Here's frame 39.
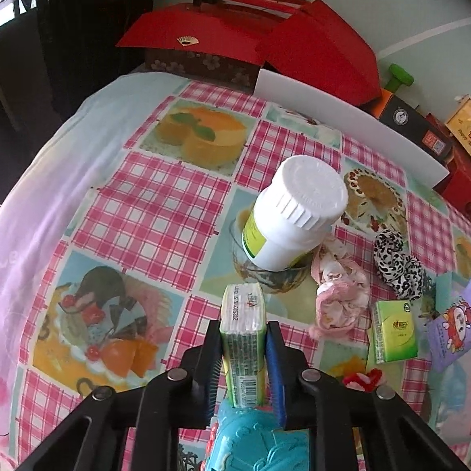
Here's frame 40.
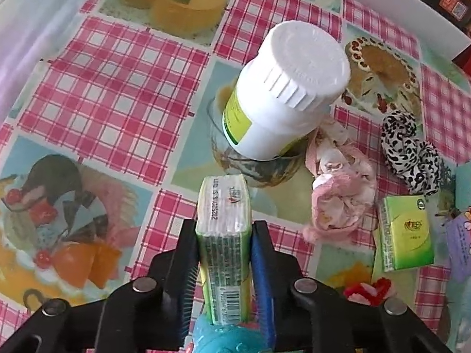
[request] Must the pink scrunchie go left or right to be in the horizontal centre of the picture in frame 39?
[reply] left
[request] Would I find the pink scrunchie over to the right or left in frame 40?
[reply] right
